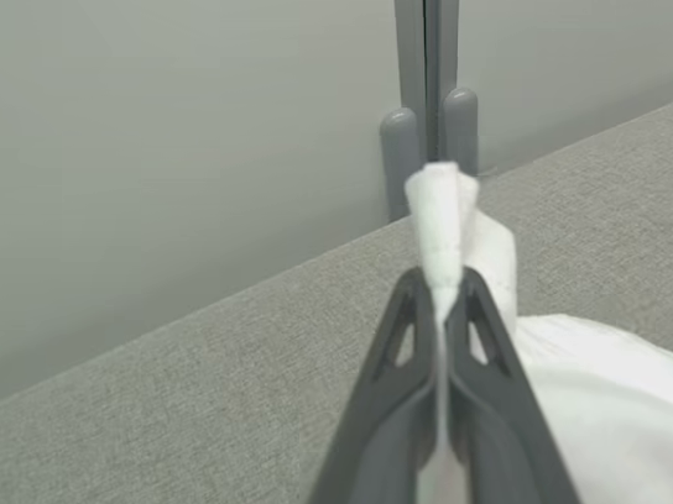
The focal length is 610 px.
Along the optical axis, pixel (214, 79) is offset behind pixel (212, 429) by 9.9 inches.
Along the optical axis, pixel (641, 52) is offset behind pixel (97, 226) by 4.2 inches.
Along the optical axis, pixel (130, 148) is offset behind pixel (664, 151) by 7.4 inches.
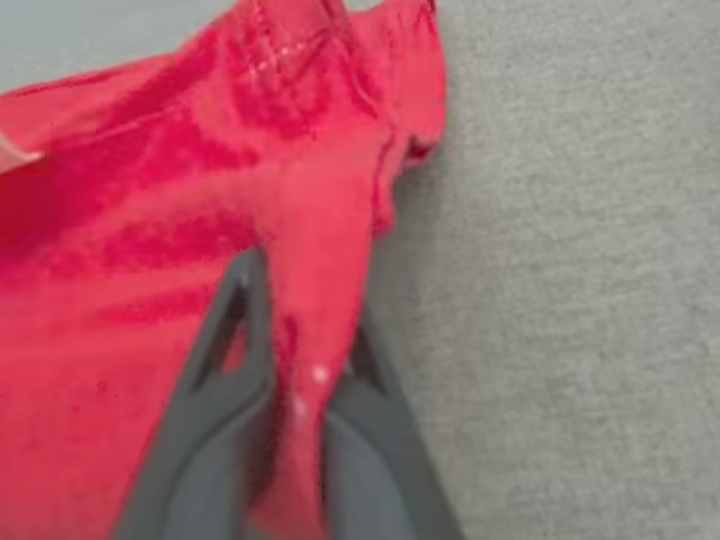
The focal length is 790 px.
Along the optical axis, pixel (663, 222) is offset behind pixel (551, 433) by 1.0 inches.
